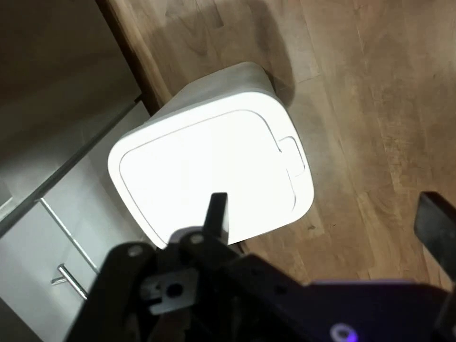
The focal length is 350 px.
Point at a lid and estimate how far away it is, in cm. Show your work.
Location: (220, 155)
Endpoints: (116, 188), (306, 169)
Size in the image = √((306 - 116)² + (188 - 169)²) = 191 px
True size ≈ 39.1 cm
Depth = focal length × true size / size in the image = 350 × 39.1 / 191 = 71.6 cm
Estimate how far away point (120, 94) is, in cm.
96.1
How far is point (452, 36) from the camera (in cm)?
114.3
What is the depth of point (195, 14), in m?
1.104
